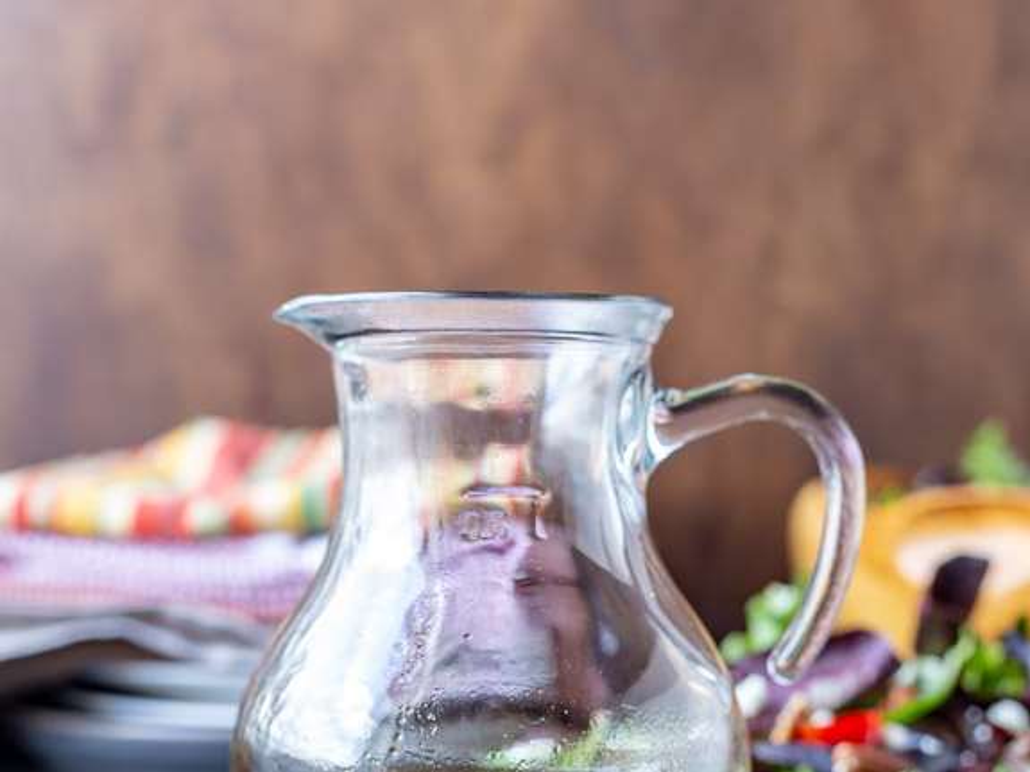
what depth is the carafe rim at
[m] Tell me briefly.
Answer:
Close to 0.47 m.
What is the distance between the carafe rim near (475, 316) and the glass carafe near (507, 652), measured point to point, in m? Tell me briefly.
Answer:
Approximately 0.07 m.
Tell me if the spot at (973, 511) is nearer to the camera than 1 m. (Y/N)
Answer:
Y
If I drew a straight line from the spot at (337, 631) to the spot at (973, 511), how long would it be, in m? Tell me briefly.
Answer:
Around 0.36 m.
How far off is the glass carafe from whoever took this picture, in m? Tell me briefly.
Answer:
Estimated at 0.47 m.
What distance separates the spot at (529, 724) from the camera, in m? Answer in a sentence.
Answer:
Its depth is about 0.47 m.
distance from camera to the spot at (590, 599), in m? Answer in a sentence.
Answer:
The spot at (590, 599) sits about 0.49 m away.
